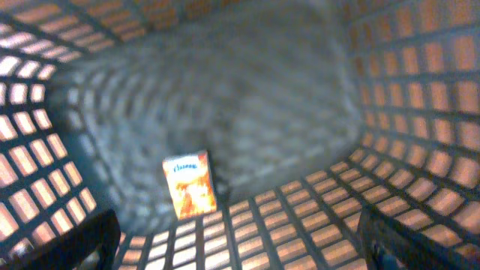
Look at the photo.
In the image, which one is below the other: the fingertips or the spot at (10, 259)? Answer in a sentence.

The spot at (10, 259) appears below the fingertips in the image.

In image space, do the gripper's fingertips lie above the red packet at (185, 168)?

No.

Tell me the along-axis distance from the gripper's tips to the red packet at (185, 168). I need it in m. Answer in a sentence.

Ignoring sideways offset, the red packet at (185, 168) is ahead of the fingertips along the approach axis by 0.17 m.

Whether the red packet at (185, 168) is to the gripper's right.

no

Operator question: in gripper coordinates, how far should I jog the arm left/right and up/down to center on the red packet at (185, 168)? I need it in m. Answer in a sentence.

To center the red packet at (185, 168) on the tool axis, the gripper moves 0.07 m left and 0.09 m down.

